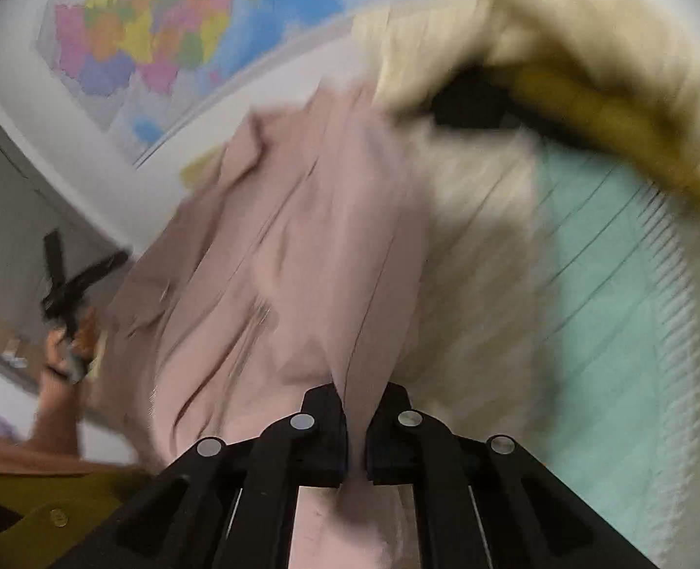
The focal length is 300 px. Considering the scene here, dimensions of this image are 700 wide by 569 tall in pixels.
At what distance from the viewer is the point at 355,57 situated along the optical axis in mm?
353

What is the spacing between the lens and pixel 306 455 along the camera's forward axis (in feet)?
0.23

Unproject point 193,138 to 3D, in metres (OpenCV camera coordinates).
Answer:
(-0.369, -0.347, 0.584)

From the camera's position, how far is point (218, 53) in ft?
1.22

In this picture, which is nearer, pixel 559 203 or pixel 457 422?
pixel 457 422

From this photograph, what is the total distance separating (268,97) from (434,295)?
470mm

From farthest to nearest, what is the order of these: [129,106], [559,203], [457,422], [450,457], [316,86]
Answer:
[129,106], [316,86], [559,203], [457,422], [450,457]

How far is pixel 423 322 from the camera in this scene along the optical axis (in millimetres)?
189

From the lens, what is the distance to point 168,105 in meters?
0.50

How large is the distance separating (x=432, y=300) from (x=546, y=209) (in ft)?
0.38

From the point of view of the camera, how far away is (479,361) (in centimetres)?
16.2

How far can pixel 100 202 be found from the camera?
104.6cm

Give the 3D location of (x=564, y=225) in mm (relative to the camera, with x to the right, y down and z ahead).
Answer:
(154, -44, 175)

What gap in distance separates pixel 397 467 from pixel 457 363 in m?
0.12

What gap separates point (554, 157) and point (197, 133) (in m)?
0.68

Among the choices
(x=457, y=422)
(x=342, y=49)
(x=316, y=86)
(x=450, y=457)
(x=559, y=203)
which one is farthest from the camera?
(x=316, y=86)

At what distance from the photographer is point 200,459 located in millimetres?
59

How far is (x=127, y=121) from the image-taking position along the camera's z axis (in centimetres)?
55.5

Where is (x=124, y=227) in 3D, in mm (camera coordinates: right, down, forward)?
(-1142, -299, 1201)

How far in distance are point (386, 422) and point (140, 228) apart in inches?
57.07

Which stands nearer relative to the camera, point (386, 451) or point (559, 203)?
point (386, 451)

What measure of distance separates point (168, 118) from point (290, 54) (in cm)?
37.1
